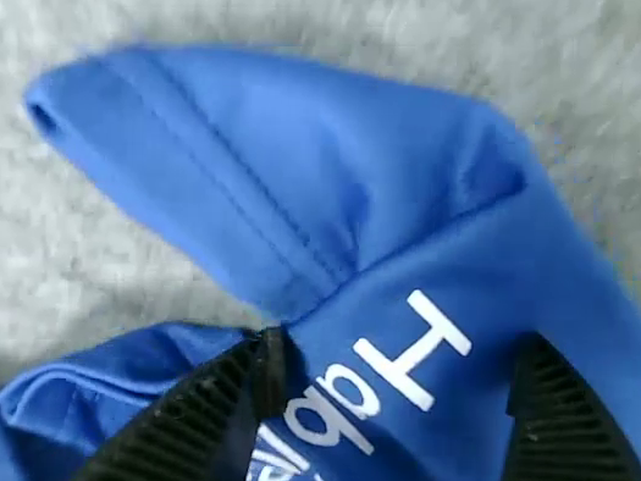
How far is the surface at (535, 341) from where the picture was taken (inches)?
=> 4.8 inches.
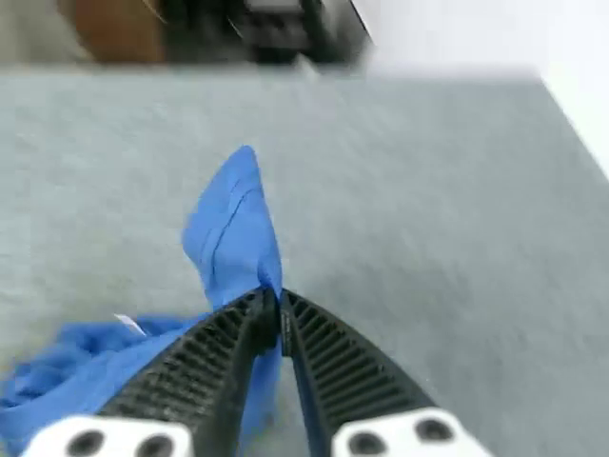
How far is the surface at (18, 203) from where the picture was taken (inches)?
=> 16.1 inches.
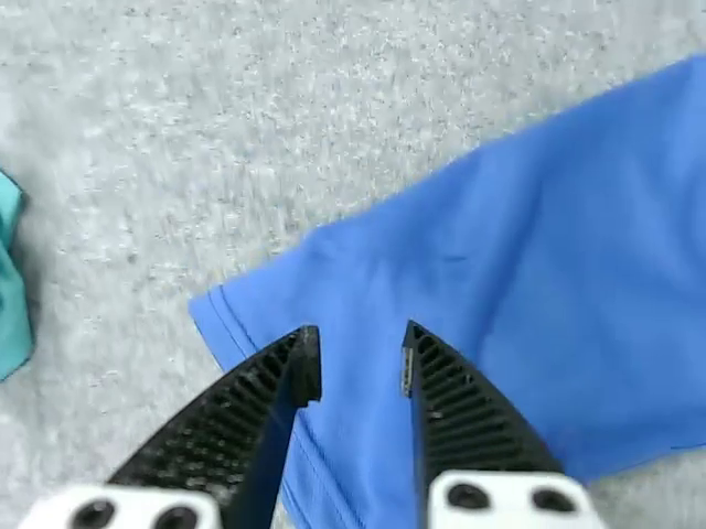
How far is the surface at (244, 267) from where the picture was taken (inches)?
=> 9.3 inches.
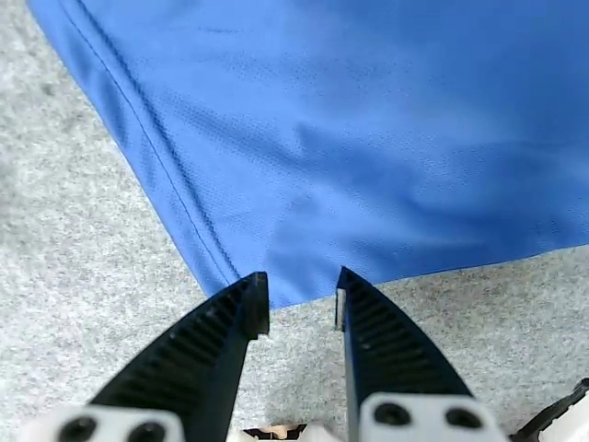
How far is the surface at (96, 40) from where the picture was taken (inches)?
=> 6.1 inches.
